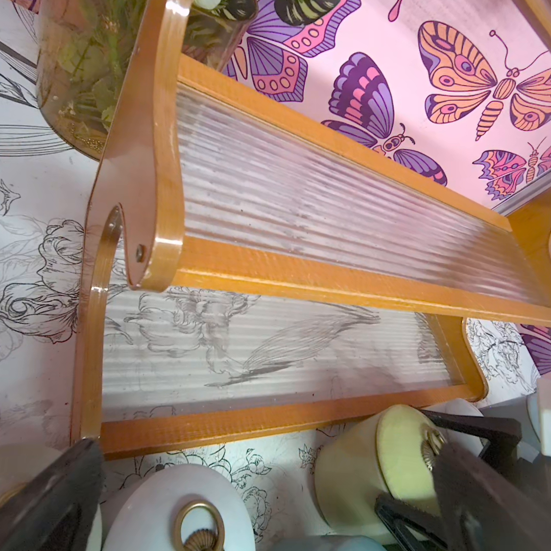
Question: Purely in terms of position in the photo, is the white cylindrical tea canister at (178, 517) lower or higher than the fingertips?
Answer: In the photo, the white cylindrical tea canister at (178, 517) appears lower than the fingertips.

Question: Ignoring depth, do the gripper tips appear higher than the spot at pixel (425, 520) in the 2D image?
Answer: Yes.

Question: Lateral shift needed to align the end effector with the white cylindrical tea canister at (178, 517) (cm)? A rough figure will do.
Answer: It comes to 4 cm left.

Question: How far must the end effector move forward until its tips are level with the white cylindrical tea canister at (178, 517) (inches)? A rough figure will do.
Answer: 1 in.

